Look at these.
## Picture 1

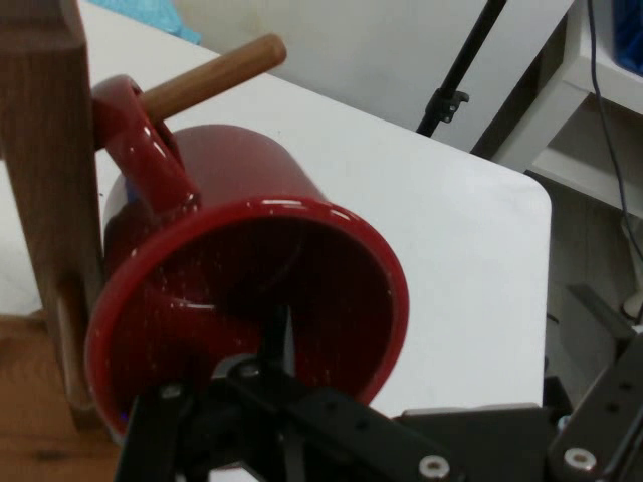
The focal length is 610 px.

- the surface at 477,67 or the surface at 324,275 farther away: The surface at 477,67
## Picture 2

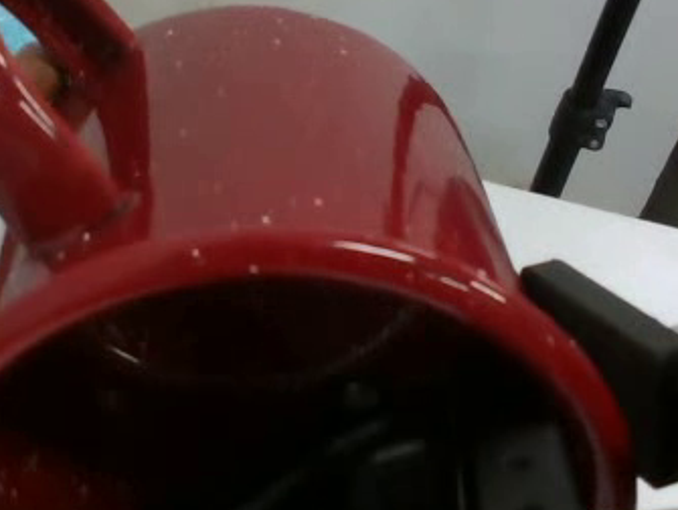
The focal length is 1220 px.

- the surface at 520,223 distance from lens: 61.3 centimetres
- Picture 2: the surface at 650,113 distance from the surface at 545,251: 54.1 centimetres
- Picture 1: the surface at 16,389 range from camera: 37.3 centimetres
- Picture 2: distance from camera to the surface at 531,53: 110.4 centimetres
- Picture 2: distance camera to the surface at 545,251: 60.2 centimetres
